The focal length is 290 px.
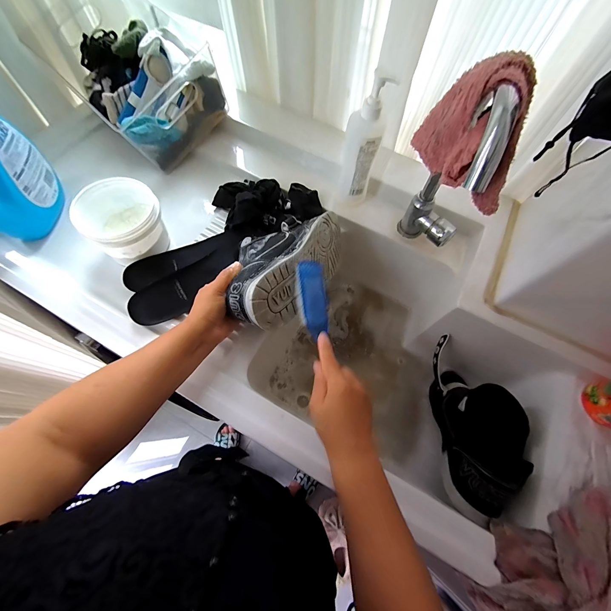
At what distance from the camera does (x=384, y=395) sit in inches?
23.36

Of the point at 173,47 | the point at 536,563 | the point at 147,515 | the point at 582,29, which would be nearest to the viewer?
the point at 147,515

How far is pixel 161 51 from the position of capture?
1.743 feet

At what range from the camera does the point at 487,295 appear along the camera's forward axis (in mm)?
484

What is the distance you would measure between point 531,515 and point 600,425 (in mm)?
170

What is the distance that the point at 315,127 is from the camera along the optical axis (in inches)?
26.61

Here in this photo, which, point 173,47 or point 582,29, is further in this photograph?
point 173,47

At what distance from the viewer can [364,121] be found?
45.6cm

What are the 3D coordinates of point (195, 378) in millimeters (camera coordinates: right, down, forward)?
(-166, 110, 438)

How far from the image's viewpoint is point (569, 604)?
0.329 m

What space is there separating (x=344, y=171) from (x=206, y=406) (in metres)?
0.468

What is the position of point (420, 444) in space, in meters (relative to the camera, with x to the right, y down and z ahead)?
(0.222, 0.268, 0.560)

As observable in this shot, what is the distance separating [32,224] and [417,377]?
79.3 cm

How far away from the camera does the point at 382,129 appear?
1.525 feet

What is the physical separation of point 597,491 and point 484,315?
0.264 m

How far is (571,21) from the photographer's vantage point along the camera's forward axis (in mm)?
412

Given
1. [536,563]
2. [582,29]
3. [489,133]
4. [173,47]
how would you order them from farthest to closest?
1. [173,47]
2. [582,29]
3. [536,563]
4. [489,133]

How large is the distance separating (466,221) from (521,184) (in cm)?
13.2

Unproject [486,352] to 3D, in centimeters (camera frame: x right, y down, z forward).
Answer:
(36.0, 9.2, 57.6)

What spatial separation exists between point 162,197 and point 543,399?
84.6 centimetres

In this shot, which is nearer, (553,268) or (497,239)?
(553,268)

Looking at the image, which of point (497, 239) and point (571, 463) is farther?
point (497, 239)

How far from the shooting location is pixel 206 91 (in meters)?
0.573
